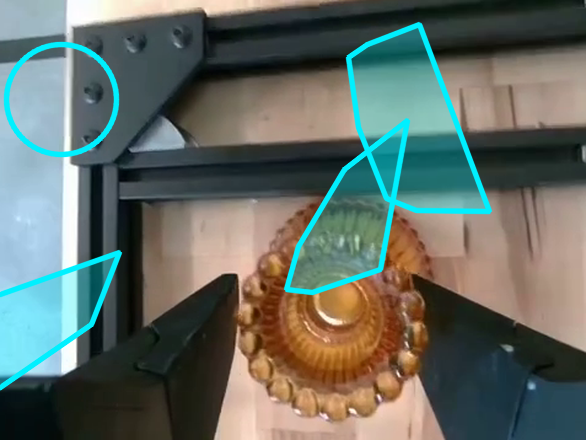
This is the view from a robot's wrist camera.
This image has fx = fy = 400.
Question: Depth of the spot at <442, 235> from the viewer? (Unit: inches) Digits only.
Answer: 6.4

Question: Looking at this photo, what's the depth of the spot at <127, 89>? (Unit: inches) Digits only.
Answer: 6.4

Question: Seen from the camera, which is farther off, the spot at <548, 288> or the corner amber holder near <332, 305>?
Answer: spot at <548, 288>

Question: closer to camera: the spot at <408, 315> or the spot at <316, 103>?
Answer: spot at <408, 315>

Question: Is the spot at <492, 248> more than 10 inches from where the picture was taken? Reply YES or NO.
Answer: NO

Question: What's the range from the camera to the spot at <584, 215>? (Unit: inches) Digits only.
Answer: 6.0

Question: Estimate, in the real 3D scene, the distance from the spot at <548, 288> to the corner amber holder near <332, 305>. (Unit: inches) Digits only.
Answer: 4.2

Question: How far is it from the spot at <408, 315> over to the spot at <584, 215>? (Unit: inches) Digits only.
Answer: 4.3

